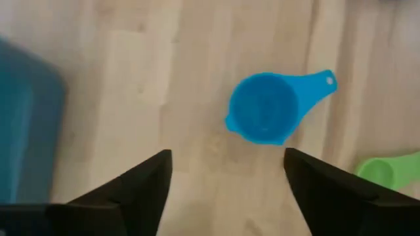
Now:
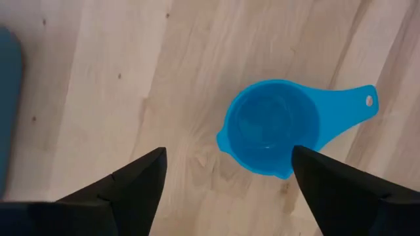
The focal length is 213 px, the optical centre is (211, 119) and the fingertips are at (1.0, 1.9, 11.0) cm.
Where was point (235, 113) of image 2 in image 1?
[237, 101]
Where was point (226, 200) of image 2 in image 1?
[237, 180]
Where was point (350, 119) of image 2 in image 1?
[318, 95]
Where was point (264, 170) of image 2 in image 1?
[264, 139]
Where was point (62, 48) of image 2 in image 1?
[94, 76]
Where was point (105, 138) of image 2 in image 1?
[132, 142]
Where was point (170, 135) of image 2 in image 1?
[186, 131]
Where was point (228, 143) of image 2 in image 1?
[235, 123]
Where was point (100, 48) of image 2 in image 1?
[123, 71]
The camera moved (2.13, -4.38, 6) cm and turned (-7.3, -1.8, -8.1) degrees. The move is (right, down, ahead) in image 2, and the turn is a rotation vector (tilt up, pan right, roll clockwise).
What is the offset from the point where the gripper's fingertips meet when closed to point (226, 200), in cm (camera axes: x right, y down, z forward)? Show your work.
Match in image 1: (237, 180)
Lens distortion: small
Without the rotation = (237, 180) rotated by (7.3, 1.8, 8.1) degrees = (236, 155)
Parallax in y = 155 - 200 = -45 px
Pixels from centre = 155 - 119 = 36 px
Depth = (focal length × move down - pixels from centre × move ahead) / parallax = (213 × (-4.38) - 36 × 6) / (-45) = (-932.94 - 216) / (-45) = -1148.94 / (-45) = 25.5 cm
Right of the camera = (x - centre x) × depth / focal length = (226 - 211) × 25.5 / 213 = 1.8 cm
Down from the camera = (y - centre y) × depth / focal length = (200 - 119) × 25.5 / 213 = 9.7 cm
From the fingertips = (right, down, depth) - fingertips = (1.8, 9.7, 25.5) - (1.0, 1.9, 11.0) = (0.8, 7.8, 14.5) cm
Between the fingers? no
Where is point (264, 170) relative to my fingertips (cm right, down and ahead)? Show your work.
Match in image 1: (264, 139)
Lens distortion: small
Without the rotation = (264, 139) rotated by (7.3, 1.8, 8.1) degrees = (269, 120)
Parallax in y = 120 - 170 = -50 px
Pixels from centre = 120 - 119 = 1 px
Depth = (focal length × move down - pixels from centre × move ahead) / parallax = (213 × (-4.38) - 1 × 6) / (-50) = (-932.94 - 6) / (-50) = -938.94 / (-50) = 18.8 cm
Right of the camera = (x - centre x) × depth / focal length = (264 - 211) × 18.8 / 213 = 4.7 cm
Down from the camera = (y - centre y) × depth / focal length = (170 - 119) × 18.8 / 213 = 4.5 cm
From the fingertips = (right, down, depth) - fingertips = (4.7, 4.5, 18.8) - (1.0, 1.9, 11.0) = (3.7, 2.6, 7.8) cm
Between the fingers? no
